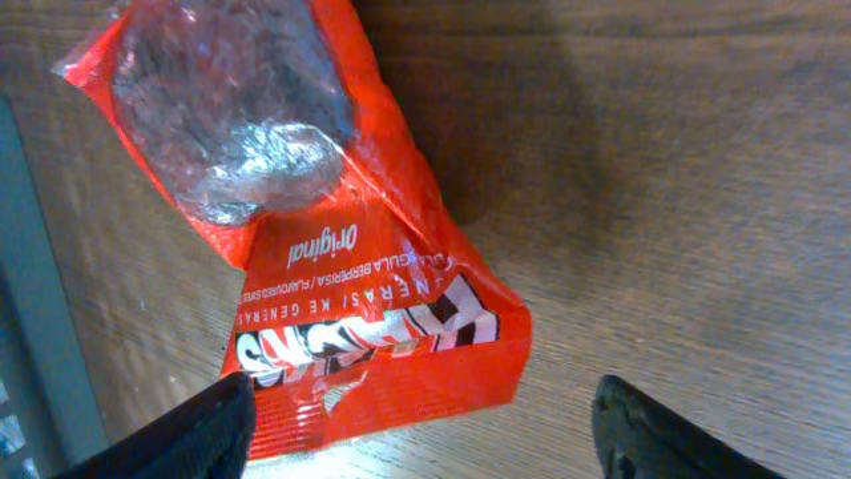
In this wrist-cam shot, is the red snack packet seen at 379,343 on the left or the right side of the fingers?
Left
